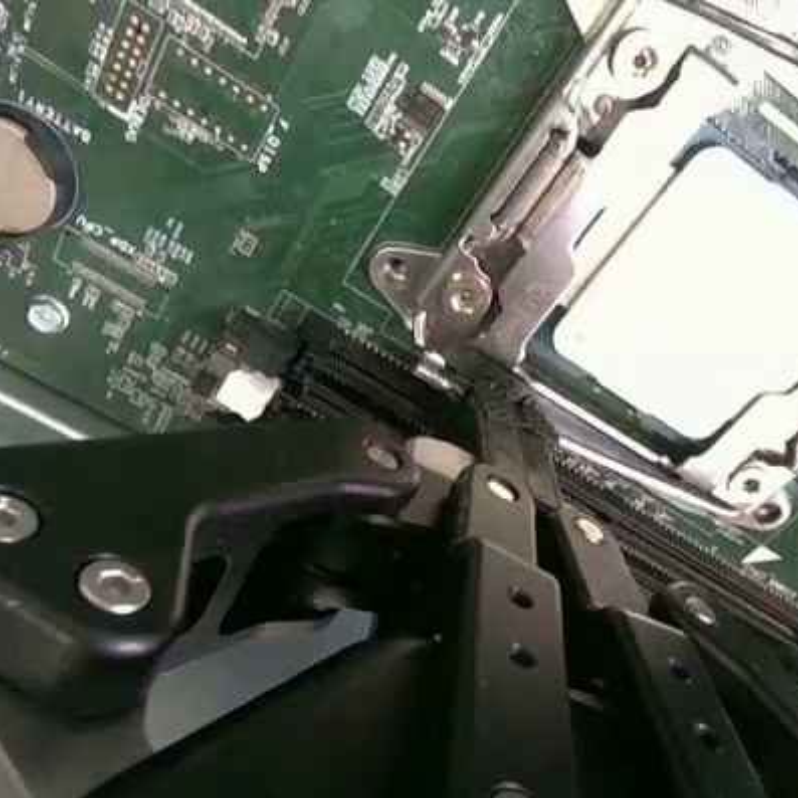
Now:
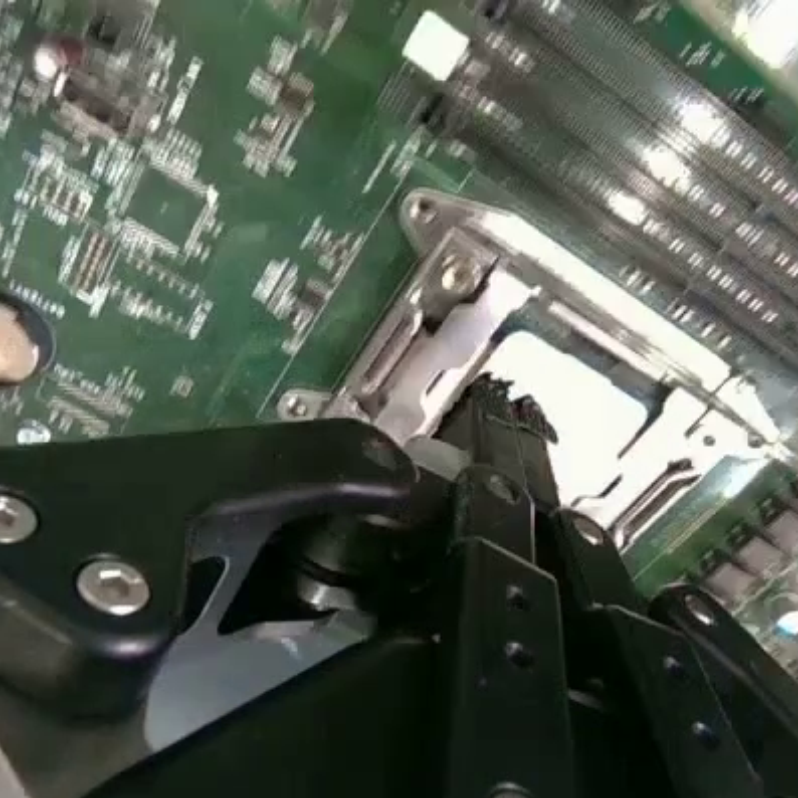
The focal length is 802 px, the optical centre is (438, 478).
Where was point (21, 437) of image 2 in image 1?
[32, 316]
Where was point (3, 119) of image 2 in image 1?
out of view
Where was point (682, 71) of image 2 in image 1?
out of view
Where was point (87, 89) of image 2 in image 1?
out of view
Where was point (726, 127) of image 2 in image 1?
out of view
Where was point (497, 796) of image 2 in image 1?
on the gripper
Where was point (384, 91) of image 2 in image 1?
out of view
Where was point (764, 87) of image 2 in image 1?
out of view
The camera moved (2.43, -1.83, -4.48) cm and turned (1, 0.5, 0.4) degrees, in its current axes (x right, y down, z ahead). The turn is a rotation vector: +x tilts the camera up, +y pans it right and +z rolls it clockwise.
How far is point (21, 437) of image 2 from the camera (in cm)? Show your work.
In image 1: (32, 316)
Lens distortion: small
Without the rotation = (32, 316) rotated by (-1, -0.5, -0.4) degrees = (23, 333)
Parallax in y = 333 − 437 = -104 px
Pixels from centre = 333 − 478 = -145 px
Depth = (focal length × move down − pixels from centre × move ahead) ÷ parallax = (802 × (-1.83) − (-145) × (-4.48)) ÷ (-104) = (-1467.66 − 649.6) ÷ (-104) = -2117.26 ÷ (-104) = 20.4 cm
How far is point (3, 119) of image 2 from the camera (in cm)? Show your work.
In image 1: out of view, so can't triangulate
Depth by eye ≈ 15.8 cm
